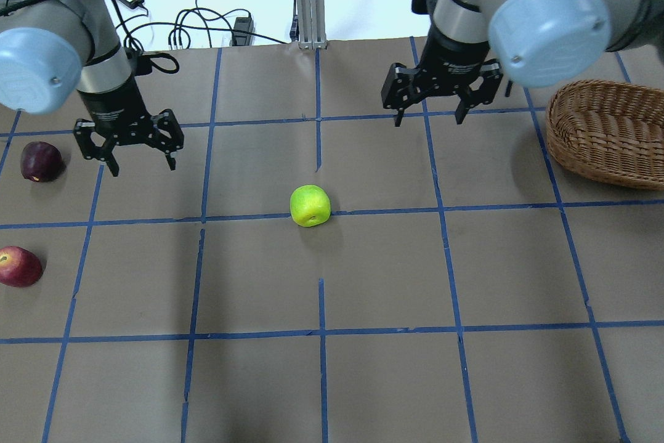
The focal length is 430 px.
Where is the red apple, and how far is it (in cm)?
(12, 265), 80.2 cm
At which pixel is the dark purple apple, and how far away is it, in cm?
(40, 161), 90.4 cm
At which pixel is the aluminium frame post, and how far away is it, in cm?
(311, 12), 96.7 cm
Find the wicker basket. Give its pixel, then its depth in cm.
(631, 135), 90.1 cm
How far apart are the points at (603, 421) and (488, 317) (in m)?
0.231
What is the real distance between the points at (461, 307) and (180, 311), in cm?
52.6
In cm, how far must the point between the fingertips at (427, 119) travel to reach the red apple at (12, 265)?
78.4
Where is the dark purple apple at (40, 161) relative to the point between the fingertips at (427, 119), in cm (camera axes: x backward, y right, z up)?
-26.3, -74.2, -2.7
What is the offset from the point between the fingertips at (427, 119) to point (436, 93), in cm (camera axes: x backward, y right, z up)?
6.8, -0.6, 1.8
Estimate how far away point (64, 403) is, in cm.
75.9
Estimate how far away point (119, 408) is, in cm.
74.8
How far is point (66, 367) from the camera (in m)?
0.784
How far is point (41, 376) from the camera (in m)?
0.779
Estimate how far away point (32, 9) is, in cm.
41.5
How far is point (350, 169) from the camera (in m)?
0.921
